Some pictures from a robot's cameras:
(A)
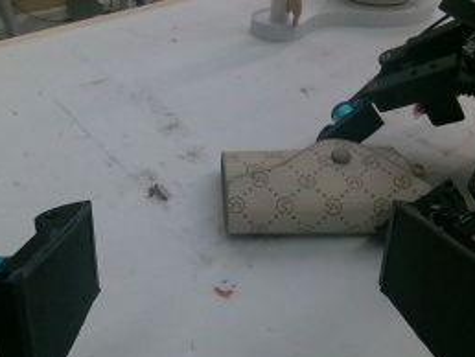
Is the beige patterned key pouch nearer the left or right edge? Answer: right
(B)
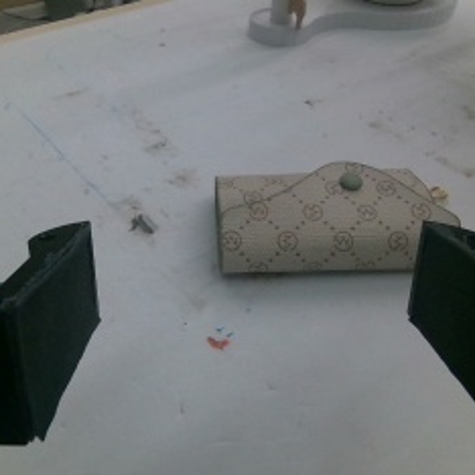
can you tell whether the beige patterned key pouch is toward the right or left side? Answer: right
